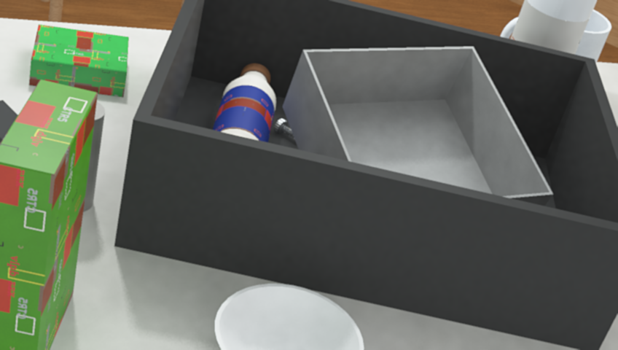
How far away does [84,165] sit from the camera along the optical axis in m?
0.686

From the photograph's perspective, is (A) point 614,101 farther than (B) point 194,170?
Yes

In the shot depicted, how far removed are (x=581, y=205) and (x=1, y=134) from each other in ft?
1.673

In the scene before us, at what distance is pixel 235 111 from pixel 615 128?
0.337 m

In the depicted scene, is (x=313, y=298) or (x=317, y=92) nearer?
(x=313, y=298)

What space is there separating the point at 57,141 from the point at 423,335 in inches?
13.57

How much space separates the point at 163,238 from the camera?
813mm

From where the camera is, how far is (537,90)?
1.040 metres

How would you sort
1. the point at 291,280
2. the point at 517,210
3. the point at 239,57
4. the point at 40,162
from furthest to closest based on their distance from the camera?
the point at 239,57
the point at 291,280
the point at 517,210
the point at 40,162

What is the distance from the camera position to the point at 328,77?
945 millimetres

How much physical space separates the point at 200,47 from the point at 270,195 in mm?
308

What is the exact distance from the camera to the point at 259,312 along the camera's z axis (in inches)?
30.49

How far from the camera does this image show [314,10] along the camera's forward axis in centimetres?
101.2

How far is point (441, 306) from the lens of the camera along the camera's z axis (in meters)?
0.830

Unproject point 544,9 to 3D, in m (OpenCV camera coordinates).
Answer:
(0.241, -0.170, 1.061)

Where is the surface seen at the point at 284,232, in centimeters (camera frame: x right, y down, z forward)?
(-1.9, 4.4, 80.1)

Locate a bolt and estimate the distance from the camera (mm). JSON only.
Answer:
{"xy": [283, 127], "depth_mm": 1002}

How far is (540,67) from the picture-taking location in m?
1.026
